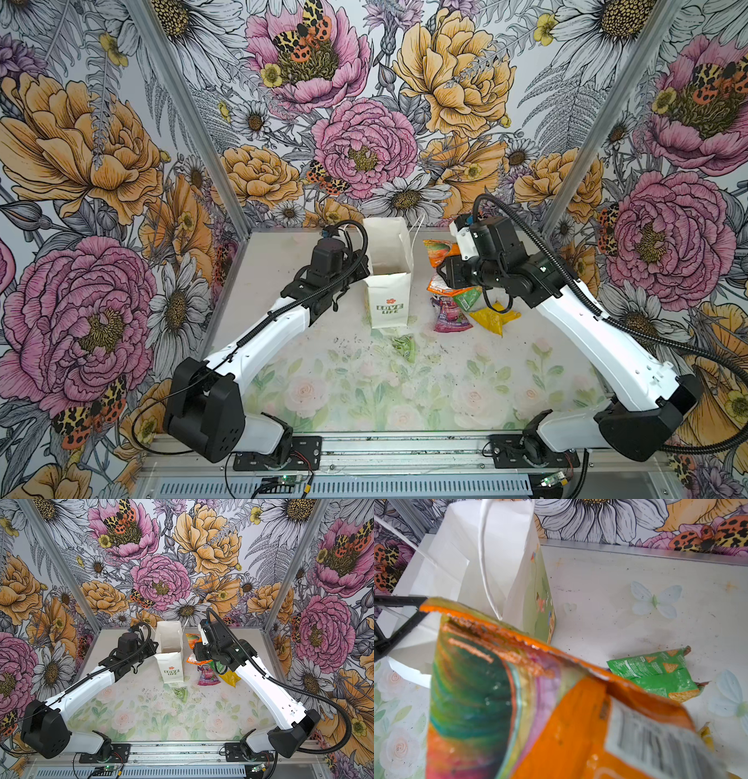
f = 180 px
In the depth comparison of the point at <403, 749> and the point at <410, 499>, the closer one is the point at <403, 749>.
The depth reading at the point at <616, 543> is 21.5 inches.
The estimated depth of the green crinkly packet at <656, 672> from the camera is 13.3 inches.
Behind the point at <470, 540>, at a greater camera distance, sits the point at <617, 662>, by 4.5 inches.
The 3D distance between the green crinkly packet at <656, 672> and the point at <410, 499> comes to 33.7 inches.
